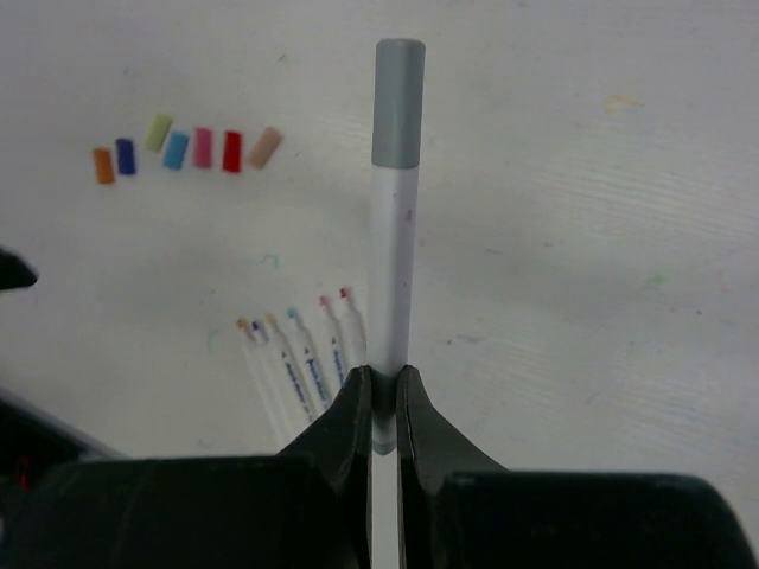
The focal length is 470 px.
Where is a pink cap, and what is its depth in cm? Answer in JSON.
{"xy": [204, 135], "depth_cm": 36.7}
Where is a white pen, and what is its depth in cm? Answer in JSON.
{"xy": [275, 337], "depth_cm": 36.2}
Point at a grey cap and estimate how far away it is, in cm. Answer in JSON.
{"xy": [399, 74], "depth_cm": 11.1}
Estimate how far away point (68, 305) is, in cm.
45.6
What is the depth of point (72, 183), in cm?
43.2
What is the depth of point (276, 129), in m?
0.344
